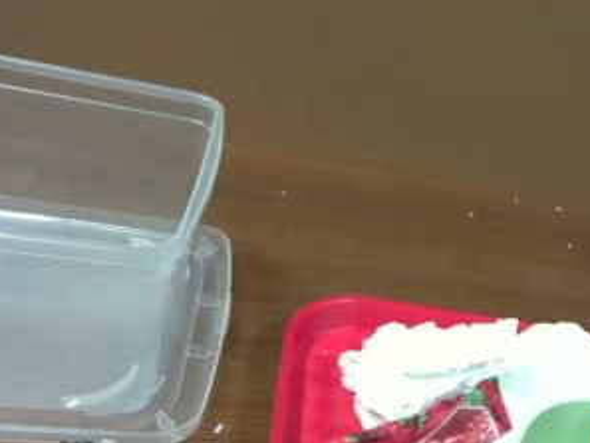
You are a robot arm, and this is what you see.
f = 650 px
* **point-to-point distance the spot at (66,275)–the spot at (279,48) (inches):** 14.5
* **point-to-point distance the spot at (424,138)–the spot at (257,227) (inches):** 8.3
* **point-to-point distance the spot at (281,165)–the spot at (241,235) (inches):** 5.1
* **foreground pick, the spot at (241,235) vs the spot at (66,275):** spot at (66,275)
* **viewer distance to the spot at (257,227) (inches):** 19.8
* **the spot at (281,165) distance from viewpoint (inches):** 23.6
